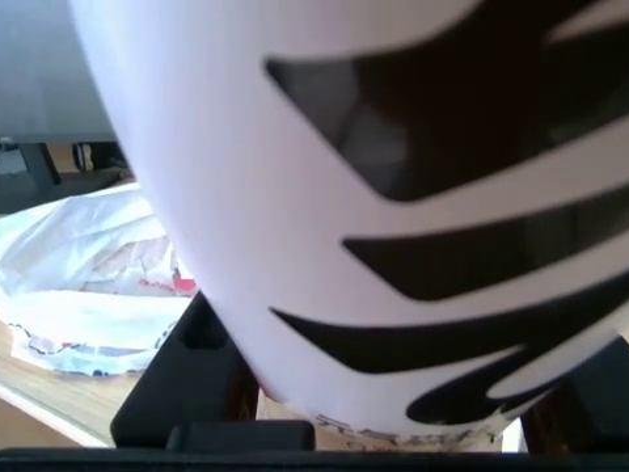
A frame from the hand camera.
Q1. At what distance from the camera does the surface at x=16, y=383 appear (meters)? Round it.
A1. About 0.40 m.

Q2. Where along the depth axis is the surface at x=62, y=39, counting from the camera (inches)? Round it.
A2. About 28 in.

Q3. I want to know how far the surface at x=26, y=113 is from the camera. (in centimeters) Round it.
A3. About 75 cm.

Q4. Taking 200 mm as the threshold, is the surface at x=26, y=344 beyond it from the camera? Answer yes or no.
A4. Yes.

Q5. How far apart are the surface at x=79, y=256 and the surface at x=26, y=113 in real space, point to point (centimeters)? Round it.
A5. About 38 cm.

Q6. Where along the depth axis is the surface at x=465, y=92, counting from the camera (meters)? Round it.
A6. About 0.04 m.

